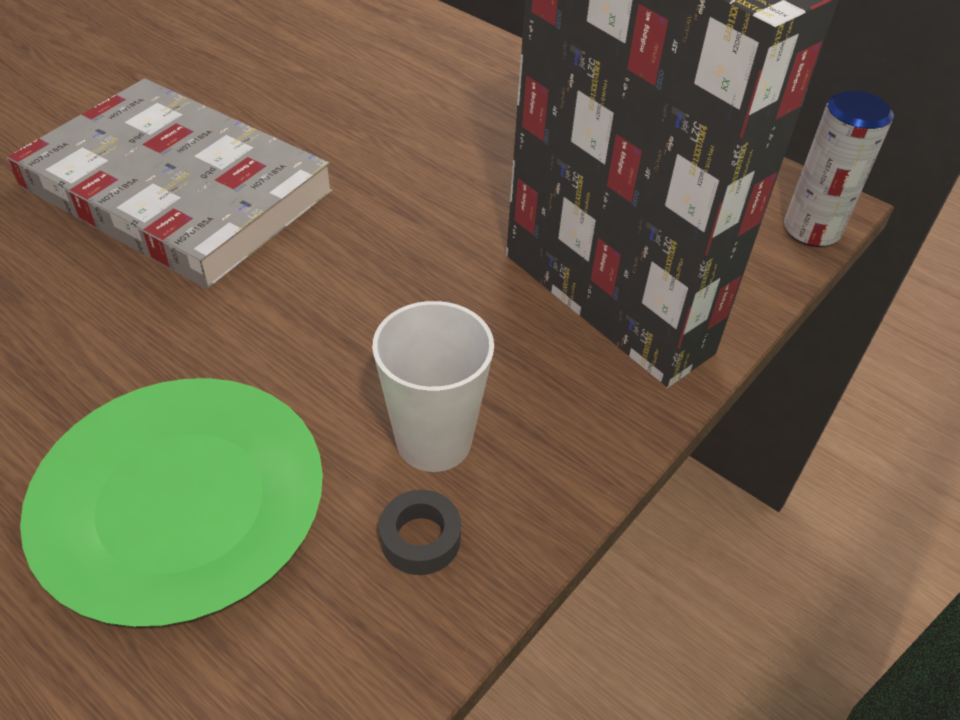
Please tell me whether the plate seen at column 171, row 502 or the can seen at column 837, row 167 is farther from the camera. The can.
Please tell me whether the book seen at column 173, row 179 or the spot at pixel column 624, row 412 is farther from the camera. The book seen at column 173, row 179.
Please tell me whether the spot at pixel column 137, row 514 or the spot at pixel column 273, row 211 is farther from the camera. The spot at pixel column 273, row 211.
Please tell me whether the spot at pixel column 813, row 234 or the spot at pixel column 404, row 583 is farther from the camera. The spot at pixel column 813, row 234.
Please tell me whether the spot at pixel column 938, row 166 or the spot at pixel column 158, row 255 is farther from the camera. The spot at pixel column 938, row 166.
